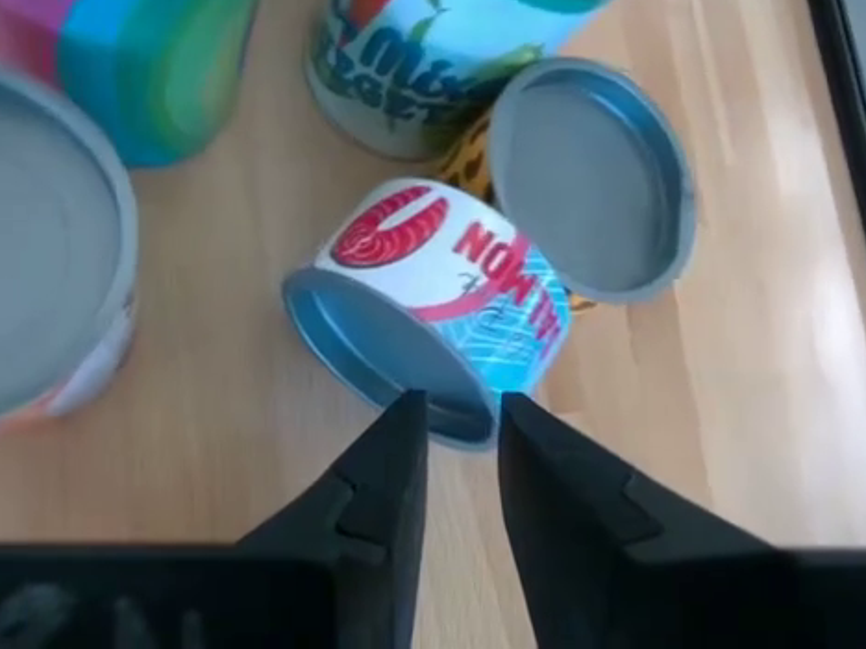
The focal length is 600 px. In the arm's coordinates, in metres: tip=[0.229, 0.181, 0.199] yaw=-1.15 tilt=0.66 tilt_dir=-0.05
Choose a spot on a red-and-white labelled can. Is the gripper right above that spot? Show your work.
Red-and-white labelled can: at (432, 326)
Going straight down, the gripper lands at: (291, 439)
Offset right in the picture: about -0.006 m (measured parallel to the ground, though from here the point appears right of the landing spot)
Offset up in the picture: about 0.017 m
Picture right, in the arm's axes = (cos(yaw), sin(yaw)) = (cos(-1.15), sin(-1.15)) = (0.408, -0.913)
Picture up, in the arm's axes = (-sin(yaw), cos(yaw)) = (0.913, 0.408)
Move = offset right * picture right + offset up * picture up = -0.006 * (0.408, -0.913) + 0.017 * (0.913, 0.408) = (0.013, 0.012) m
New position = tip + move = (0.229, 0.181) + (0.013, 0.012) = (0.242, 0.193) m
Distance to move = sqrt(0.013^2 + 0.012^2) = 0.018 m
Lined up (within 0.02 m)? 0.018 < 0.02, so yes
